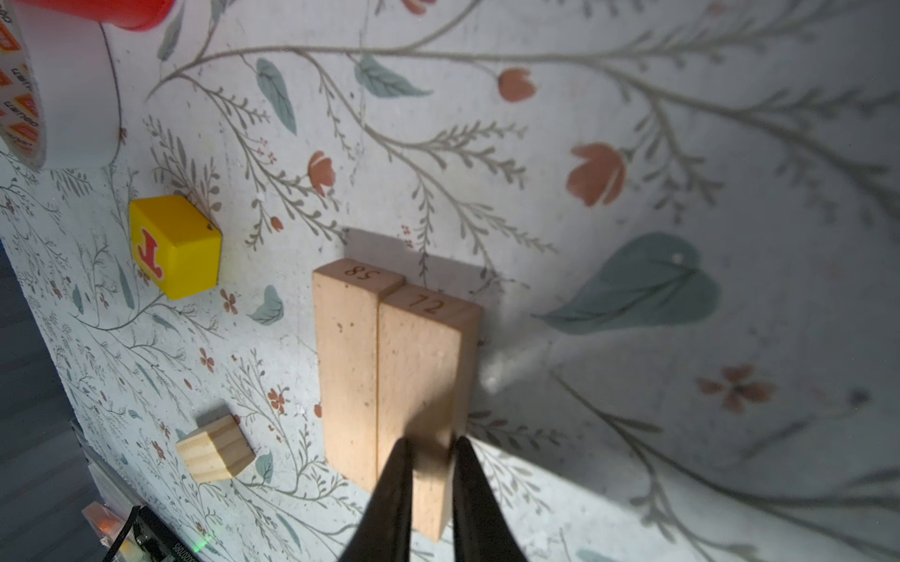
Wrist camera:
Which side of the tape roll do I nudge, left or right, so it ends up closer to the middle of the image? left
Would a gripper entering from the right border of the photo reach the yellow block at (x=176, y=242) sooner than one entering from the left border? no
